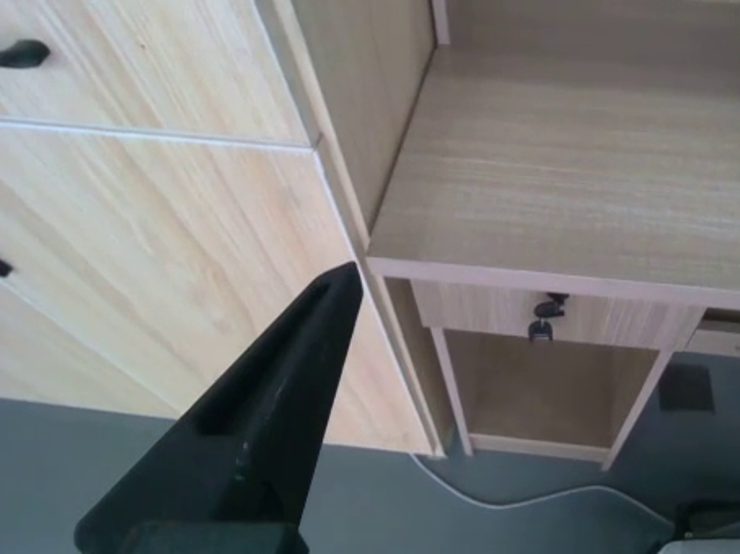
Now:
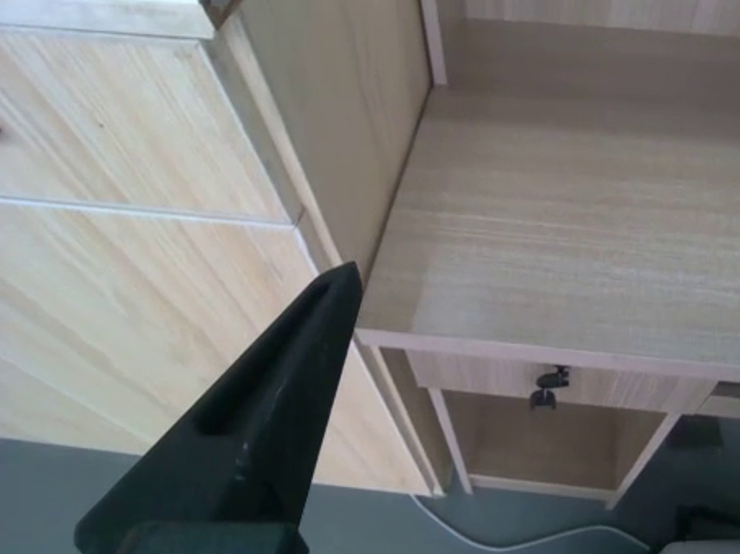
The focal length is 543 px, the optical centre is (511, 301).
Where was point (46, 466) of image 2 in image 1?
[60, 430]
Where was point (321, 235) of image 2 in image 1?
[337, 161]
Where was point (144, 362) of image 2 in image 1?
[164, 305]
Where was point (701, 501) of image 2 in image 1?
[694, 461]
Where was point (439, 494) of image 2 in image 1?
[440, 455]
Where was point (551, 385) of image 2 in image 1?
[548, 315]
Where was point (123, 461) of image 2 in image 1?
[137, 426]
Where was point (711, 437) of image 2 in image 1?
[704, 402]
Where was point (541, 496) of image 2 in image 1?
[540, 457]
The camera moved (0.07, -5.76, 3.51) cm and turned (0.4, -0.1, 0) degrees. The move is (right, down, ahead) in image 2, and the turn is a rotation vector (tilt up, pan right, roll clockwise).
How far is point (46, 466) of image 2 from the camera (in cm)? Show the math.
Same point in image 1: (60, 430)
Lens distortion: small
Corrected for the turn = (60, 430) rotated by (-0.4, 0.1, 0) degrees = (61, 434)
Parallax in y = 434 - 466 = -32 px
Pixels from centre = 434 - 301 = 133 px
Depth = (focal length * move down - pixels from centre * move ahead) / parallax = (543 * (-5.76) - 133 * 3.51) / (-32) = (-3127.68 - 466.83) / (-32) = -3594.51 / (-32) = 112.3 cm
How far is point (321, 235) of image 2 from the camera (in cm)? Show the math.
Same point in image 1: (337, 161)
Lens distortion: small
Corrected for the turn = (337, 161) rotated by (-0.4, 0.1, 0) degrees = (338, 165)
Parallax in y = 165 - 235 = -70 px
Pixels from centre = 165 - 301 = -136 px
Depth = (focal length * move down - pixels from centre * move ahead) / parallax = (543 * (-5.76) - (-136) * 3.51) / (-70) = (-3127.68 - (-477.36)) / (-70) = -2650.32 / (-70) = 37.9 cm
